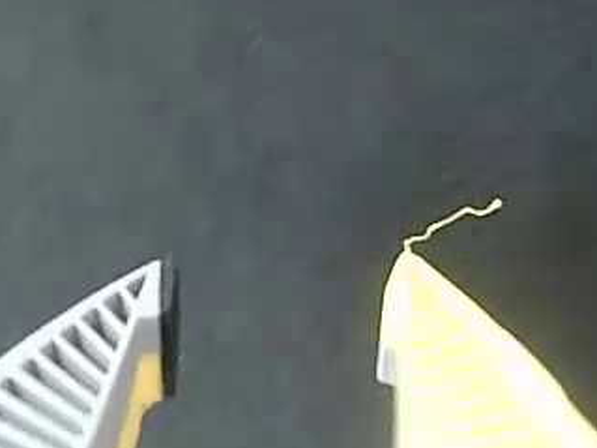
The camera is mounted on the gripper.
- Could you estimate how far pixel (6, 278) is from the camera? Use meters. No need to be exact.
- ~0.21 meters
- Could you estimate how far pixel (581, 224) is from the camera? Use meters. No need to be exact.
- ~0.19 meters
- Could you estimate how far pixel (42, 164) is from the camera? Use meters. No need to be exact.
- ~0.21 meters
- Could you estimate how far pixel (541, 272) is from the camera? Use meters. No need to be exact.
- ~0.19 meters
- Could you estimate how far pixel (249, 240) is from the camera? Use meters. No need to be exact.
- ~0.20 meters
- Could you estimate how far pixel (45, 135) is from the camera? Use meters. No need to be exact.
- ~0.21 meters
